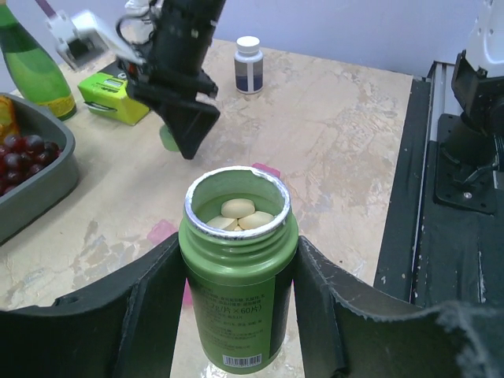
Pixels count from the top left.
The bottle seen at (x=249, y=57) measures 2 inches across.
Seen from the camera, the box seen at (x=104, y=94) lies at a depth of 19 inches.
